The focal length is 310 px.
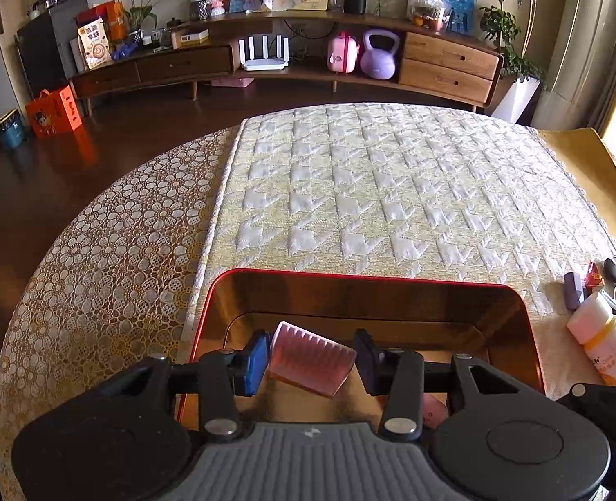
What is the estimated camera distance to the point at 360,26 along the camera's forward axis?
1205mm

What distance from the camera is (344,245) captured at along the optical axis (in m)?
0.25

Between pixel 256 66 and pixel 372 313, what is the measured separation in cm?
158.4

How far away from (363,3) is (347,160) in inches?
59.20

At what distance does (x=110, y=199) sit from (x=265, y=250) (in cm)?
20.6

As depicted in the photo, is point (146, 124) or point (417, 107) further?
point (146, 124)

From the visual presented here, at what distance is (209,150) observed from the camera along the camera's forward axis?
0.34 metres

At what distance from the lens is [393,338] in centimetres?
19.1

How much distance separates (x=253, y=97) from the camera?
1.49m

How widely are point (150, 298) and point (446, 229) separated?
26.4 centimetres

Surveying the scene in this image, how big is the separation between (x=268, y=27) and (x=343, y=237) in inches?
60.84

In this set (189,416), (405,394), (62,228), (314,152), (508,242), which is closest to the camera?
(405,394)

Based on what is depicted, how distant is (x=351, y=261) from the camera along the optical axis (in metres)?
0.24

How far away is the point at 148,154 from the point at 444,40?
1.46 metres

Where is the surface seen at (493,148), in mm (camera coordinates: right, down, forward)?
(270, -152, 372)

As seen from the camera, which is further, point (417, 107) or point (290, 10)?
point (290, 10)

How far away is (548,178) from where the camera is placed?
0.34 meters

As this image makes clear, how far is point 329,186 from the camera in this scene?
11.65 inches

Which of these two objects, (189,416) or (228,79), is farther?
(228,79)

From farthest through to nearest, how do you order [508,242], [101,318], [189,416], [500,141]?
[500,141] → [508,242] → [101,318] → [189,416]

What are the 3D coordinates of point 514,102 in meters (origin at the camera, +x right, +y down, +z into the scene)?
(1.082, -0.798, 1.211)

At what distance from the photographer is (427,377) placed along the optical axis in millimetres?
86

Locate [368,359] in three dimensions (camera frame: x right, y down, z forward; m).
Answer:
(0.023, 0.041, 0.109)
